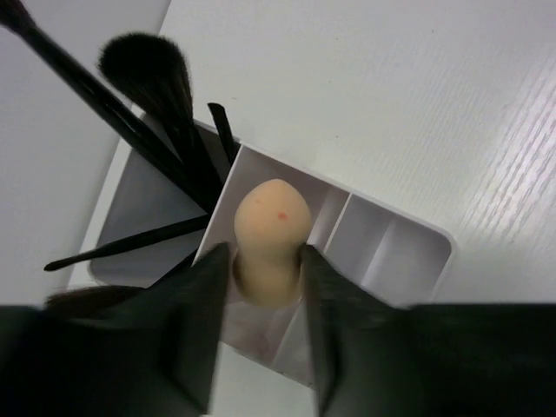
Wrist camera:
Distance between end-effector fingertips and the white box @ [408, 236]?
11.5 cm
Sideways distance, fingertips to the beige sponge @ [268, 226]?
right by 0.2 cm
